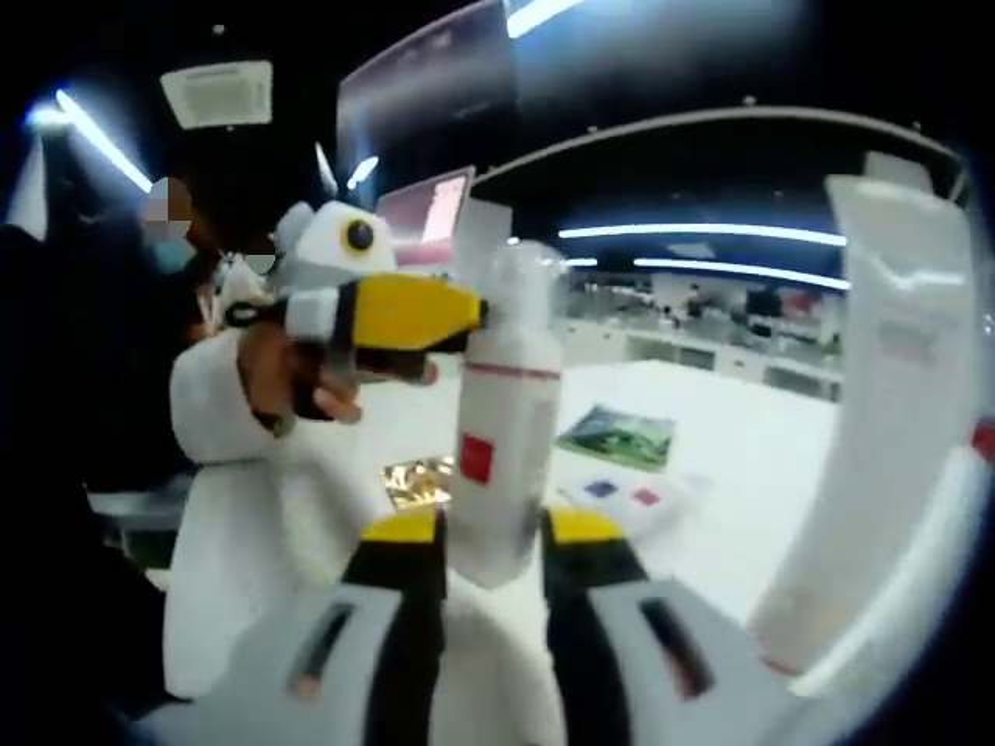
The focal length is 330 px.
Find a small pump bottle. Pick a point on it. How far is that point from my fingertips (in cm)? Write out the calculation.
Where the fingertips would meet: at (522, 501), depth ~ 12.8 cm
Small pump bottle: at (509, 395), depth ~ 9.9 cm
Forward = object depth - fingertip depth = 9.9 - 12.8 = -2.9 cm
Right of the fingertips ~ -0.7 cm
Down from the fingertips ~ -4.7 cm
Straight-line distance = sqrt(forward**2 + right**2 + down**2) = sqrt((-2.9)**2 + (-0.7)**2 + (-4.7)**2) = 5.6 cm
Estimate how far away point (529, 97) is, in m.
2.109
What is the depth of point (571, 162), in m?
3.307
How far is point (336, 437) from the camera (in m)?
0.294
